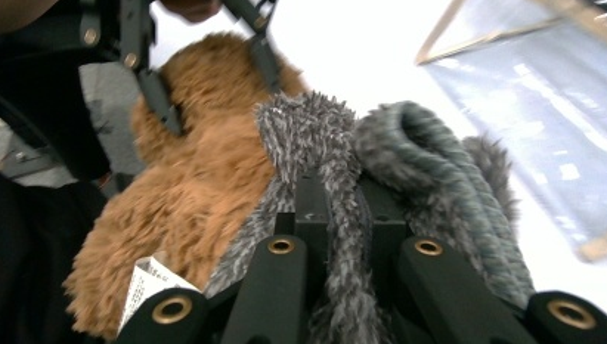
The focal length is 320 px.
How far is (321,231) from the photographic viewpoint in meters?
0.074

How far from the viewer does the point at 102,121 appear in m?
1.359

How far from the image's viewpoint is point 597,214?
0.791ft

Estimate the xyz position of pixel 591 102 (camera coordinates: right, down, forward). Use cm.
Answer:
(27.8, -6.7, 30.7)

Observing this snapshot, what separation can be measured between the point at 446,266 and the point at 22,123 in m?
1.533

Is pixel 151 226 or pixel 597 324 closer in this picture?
pixel 597 324

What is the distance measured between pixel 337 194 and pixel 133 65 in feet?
0.480

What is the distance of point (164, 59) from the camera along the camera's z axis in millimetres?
396

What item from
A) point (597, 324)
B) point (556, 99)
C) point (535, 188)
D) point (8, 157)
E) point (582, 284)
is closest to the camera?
point (597, 324)

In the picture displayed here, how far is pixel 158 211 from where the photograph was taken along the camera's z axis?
0.157 metres

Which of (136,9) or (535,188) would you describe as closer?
(136,9)

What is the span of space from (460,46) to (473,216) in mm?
354

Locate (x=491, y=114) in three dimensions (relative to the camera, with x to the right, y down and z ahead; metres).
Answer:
(0.181, -0.055, 0.307)

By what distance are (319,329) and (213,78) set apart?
0.164 m

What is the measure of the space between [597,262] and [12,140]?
5.831 feet

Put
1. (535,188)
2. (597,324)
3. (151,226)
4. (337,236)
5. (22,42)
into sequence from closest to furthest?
(597,324) → (337,236) → (151,226) → (535,188) → (22,42)

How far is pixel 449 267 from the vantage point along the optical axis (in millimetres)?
63

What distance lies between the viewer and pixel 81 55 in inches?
15.19

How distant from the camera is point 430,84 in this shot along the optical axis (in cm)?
33.7

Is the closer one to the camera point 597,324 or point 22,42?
point 597,324

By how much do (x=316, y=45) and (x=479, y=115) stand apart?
20.2 cm

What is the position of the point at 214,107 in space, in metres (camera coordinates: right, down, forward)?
(-0.052, -0.038, 0.188)

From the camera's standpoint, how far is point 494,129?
0.973ft
